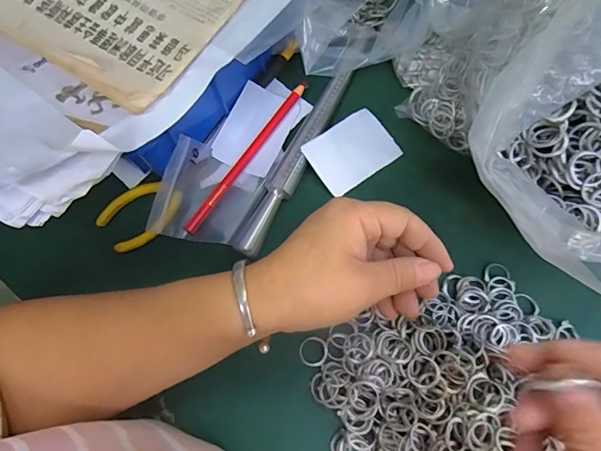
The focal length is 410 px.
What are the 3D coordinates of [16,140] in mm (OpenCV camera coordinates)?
(-178, -53, 260)

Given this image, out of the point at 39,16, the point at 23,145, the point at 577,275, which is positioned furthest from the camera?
the point at 39,16

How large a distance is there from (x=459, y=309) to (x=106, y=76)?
0.302 metres

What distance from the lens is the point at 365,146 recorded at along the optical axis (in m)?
0.357

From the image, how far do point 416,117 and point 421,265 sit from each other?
168 mm

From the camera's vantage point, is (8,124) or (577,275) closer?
(577,275)

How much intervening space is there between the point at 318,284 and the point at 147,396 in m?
0.143

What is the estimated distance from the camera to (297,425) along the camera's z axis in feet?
0.999

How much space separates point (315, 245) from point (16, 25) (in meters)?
0.258

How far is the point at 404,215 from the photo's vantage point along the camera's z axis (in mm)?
241

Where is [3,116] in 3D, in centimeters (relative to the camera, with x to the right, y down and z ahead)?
(-19.1, -7.0, 26.7)

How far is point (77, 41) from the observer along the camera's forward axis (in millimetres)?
282

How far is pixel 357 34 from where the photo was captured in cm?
38.8

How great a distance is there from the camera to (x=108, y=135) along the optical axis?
10.37 inches

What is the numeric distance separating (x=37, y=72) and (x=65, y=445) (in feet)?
0.757

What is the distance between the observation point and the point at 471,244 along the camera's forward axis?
34.9 cm

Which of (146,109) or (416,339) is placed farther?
(416,339)

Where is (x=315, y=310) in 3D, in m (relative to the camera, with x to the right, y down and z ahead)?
(0.008, 0.046, 0.223)

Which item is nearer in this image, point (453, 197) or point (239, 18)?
point (239, 18)

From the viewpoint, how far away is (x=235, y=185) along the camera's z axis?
35.2 cm

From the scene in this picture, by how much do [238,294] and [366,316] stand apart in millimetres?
131

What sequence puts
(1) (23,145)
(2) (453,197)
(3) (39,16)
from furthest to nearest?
(2) (453,197), (3) (39,16), (1) (23,145)

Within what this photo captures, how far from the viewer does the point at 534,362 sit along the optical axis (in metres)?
0.171
